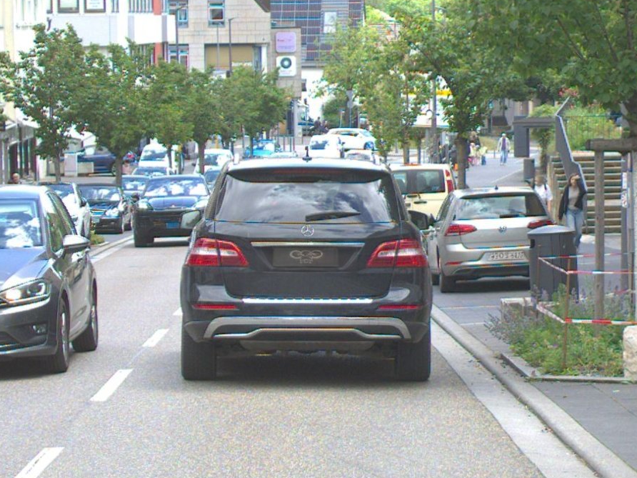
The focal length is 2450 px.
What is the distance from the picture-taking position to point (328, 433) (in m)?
14.9

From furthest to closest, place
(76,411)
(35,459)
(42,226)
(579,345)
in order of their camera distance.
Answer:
(42,226) > (579,345) > (76,411) > (35,459)

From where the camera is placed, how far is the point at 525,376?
19.2 m

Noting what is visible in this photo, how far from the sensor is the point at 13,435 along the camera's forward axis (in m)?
14.8

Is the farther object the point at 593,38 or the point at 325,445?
the point at 593,38

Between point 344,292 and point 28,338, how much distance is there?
316cm

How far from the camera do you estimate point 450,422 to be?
51.5 feet

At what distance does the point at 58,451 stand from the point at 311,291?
4.09 m

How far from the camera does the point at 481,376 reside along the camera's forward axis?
1937 centimetres

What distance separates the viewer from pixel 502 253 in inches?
1328

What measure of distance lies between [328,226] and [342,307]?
0.59 meters

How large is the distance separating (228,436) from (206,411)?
155 centimetres

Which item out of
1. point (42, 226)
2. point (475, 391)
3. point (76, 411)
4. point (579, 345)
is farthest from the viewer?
point (42, 226)

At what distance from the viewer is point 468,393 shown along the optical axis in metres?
17.9

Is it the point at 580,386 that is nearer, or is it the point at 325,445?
the point at 325,445

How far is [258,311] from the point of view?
17.3 metres

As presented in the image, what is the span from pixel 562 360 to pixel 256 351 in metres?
2.60

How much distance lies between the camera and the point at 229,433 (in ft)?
48.9

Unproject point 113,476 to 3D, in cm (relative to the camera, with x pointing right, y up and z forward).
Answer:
(-106, -122, 1265)

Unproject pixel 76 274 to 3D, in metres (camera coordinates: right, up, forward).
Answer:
(-2.01, -0.29, 20.34)

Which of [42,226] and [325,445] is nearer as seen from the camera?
[325,445]

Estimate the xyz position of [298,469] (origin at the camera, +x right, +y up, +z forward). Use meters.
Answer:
(-0.10, -1.21, 12.97)

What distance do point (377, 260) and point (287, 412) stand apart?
1.90 metres
